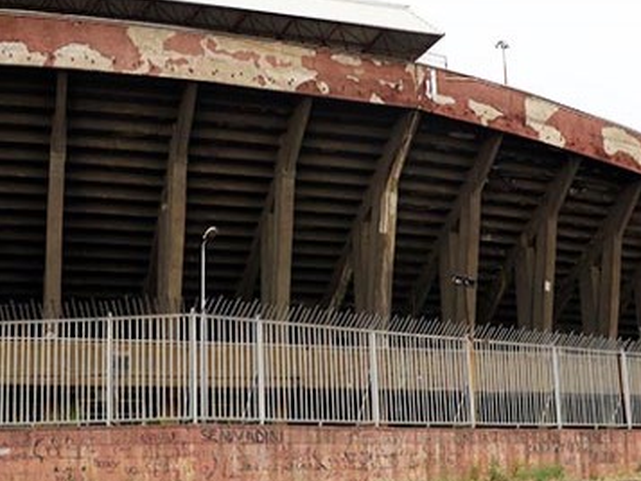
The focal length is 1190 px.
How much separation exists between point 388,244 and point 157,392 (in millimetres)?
9763

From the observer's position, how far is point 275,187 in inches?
976

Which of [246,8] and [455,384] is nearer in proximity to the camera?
[455,384]

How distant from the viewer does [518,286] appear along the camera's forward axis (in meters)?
29.7

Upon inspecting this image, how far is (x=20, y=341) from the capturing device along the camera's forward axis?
17.2 metres

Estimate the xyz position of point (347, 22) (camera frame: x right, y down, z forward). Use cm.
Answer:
(63, -510, 2800)

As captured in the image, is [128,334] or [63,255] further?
[63,255]

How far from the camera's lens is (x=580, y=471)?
21.1 metres

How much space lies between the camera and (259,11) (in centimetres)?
2689

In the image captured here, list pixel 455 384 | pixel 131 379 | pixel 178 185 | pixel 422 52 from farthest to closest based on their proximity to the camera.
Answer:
pixel 422 52 > pixel 178 185 > pixel 455 384 > pixel 131 379

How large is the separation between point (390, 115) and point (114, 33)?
20.1 ft

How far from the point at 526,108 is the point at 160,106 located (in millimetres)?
7822

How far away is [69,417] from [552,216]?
584 inches

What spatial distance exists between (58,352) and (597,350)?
10.6m

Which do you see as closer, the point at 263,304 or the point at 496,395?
the point at 496,395

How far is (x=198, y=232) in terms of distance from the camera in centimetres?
2653

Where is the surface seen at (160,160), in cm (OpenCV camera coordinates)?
(-326, -163, 2436)

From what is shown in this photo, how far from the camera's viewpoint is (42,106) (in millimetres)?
22521

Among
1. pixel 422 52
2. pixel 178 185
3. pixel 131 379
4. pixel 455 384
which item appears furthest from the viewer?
pixel 422 52

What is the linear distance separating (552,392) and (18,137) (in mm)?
11215

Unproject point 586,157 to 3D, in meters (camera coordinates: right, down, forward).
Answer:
(5.95, -1.87, 26.72)

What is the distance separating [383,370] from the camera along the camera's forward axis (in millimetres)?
18907

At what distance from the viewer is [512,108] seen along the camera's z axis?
25.1 meters
